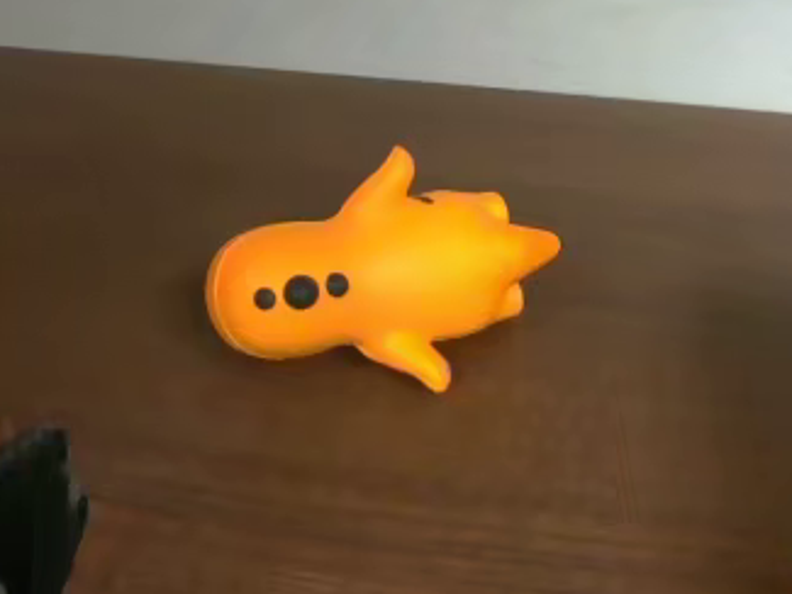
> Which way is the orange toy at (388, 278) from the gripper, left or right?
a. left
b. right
a. left
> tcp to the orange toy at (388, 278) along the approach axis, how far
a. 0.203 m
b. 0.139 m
a. 0.203 m
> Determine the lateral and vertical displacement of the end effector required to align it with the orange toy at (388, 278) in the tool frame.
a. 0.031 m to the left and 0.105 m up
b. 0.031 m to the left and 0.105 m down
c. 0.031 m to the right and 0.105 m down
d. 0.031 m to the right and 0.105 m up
b. 0.031 m to the left and 0.105 m down
